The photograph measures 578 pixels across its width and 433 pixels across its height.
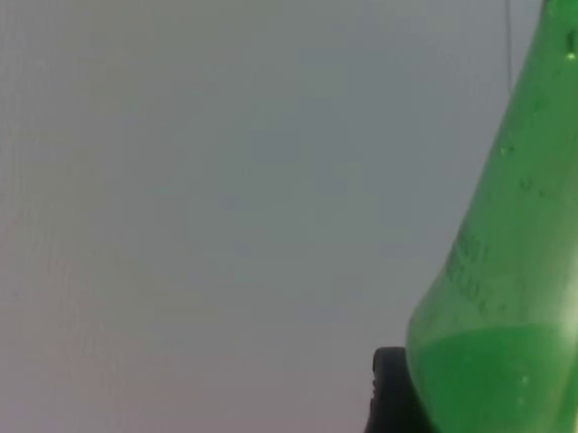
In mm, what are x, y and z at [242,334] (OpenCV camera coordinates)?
(-20, 50, 261)

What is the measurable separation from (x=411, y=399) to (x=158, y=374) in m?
0.171

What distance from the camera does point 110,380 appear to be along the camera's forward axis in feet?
0.774

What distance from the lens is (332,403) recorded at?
300mm

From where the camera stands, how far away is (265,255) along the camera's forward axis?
0.869ft

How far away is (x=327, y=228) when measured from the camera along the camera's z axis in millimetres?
287

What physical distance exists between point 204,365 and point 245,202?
6.9cm

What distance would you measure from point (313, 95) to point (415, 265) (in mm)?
114

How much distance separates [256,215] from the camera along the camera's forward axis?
260mm

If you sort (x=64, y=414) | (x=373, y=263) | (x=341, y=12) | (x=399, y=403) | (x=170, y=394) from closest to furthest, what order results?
(x=399, y=403), (x=64, y=414), (x=170, y=394), (x=341, y=12), (x=373, y=263)

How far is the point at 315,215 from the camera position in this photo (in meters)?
0.282

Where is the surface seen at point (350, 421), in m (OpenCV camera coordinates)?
(0.031, 0.103, 0.310)

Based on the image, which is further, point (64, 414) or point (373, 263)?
point (373, 263)

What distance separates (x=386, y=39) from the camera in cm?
29.3

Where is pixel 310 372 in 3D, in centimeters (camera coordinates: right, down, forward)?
(1.0, 7.3, 28.8)

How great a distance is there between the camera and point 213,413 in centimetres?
25.6

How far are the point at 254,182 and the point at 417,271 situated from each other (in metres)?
0.120

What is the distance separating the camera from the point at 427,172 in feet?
1.055

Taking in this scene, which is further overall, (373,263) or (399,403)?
(373,263)

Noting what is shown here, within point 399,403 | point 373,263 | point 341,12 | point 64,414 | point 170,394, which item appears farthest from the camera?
point 373,263

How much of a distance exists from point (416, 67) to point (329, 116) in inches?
2.33

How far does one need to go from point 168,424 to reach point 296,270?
0.083m
